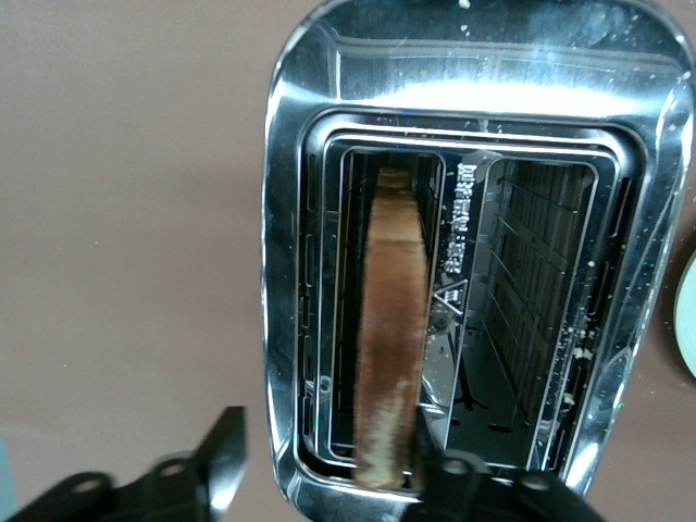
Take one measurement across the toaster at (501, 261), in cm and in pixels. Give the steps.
Actual size ~ 15.0 cm
Endpoints: (262, 261), (666, 261)
Size in pixels = 666 - 262 = 404 px
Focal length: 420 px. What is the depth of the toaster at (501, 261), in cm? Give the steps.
Distance = focal length * actual size / size in pixels = 420 * 15.0 / 404 = 15.6 cm
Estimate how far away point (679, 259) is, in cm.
32.1
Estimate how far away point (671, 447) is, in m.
0.373
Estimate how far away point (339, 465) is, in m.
0.194
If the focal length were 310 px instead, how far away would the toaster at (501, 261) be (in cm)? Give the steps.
Distance = focal length * actual size / size in pixels = 310 * 15.0 / 404 = 11.5 cm
